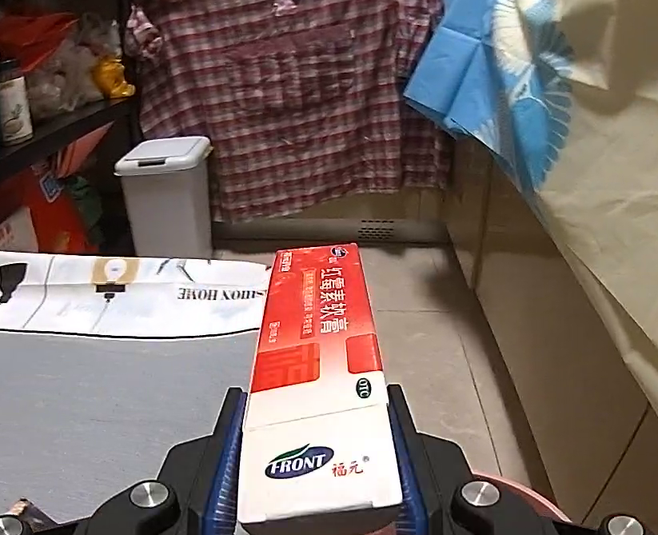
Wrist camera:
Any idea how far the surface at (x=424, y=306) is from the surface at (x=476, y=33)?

roughly 0.625 meters

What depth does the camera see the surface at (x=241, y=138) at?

roughly 1.213 meters

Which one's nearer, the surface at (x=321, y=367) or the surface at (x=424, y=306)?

the surface at (x=321, y=367)

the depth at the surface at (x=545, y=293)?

roughly 0.629 meters

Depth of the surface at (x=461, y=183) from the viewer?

roughly 1.096 meters

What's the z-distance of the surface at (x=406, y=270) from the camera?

roughly 1.282 meters

